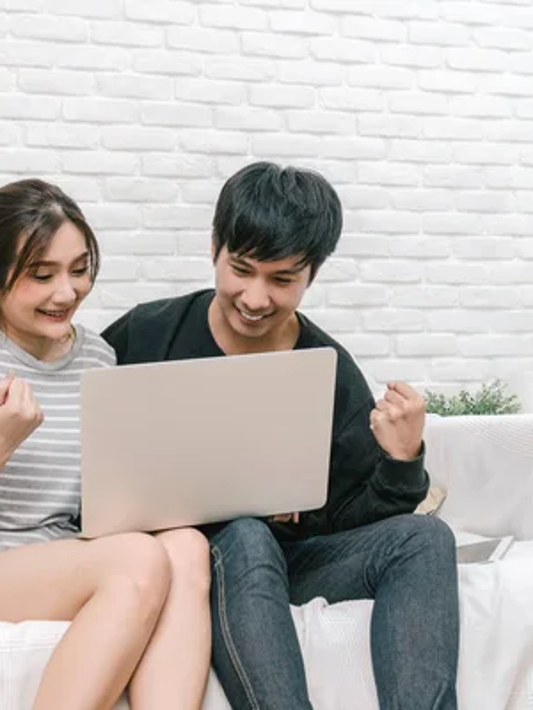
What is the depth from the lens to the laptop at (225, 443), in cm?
136.3
